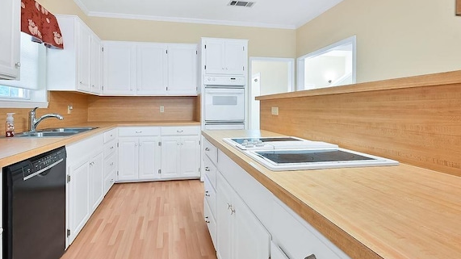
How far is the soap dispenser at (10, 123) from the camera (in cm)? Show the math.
Edges: (10, 112), (10, 137)
True size ≈ 19.0 cm
Size in pixels = 137 - 112 = 25 px
Focal length ≈ 240 px
Depth = focal length × true size / size in pixels = 240 × 19.0 / 25 = 182.4 cm
